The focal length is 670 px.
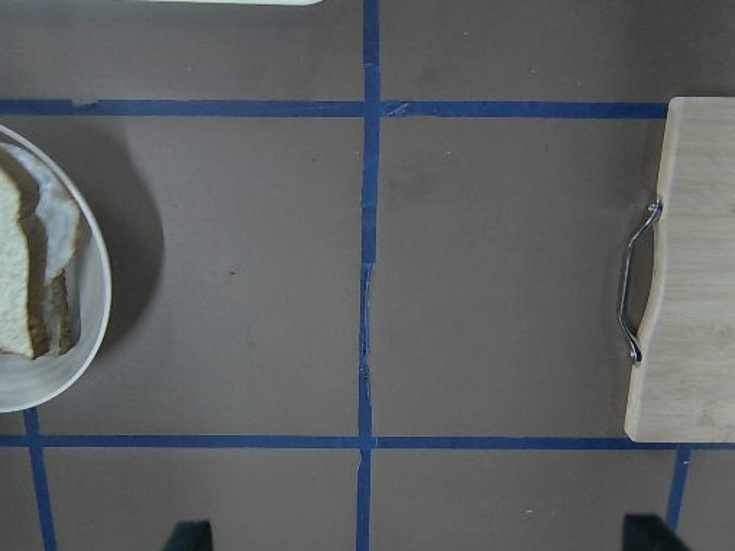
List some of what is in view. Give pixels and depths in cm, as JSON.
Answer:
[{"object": "plate", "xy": [94, 320], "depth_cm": 45.4}]

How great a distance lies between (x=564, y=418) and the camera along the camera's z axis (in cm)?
49.1

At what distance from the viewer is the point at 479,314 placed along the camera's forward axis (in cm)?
46.9

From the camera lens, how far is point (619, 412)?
48.9 cm

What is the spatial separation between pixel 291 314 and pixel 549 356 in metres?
0.185

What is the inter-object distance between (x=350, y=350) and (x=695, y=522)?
0.988 feet

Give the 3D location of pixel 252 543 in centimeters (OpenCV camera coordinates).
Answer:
(-8.9, 20.8, 51.8)

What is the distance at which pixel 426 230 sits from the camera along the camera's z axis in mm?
453

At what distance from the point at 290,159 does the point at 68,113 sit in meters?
0.144

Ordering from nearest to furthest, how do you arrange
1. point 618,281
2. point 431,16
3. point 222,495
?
point 431,16 < point 618,281 < point 222,495

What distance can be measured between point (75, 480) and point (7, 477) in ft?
0.169

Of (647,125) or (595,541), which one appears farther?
(595,541)

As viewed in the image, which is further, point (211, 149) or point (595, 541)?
point (595, 541)

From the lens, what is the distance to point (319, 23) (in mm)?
418

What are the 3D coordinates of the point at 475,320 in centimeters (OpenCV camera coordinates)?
(7.5, 3.1, 47.0)

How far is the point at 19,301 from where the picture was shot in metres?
0.429

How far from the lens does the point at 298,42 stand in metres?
0.421

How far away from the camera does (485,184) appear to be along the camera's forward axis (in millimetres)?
445
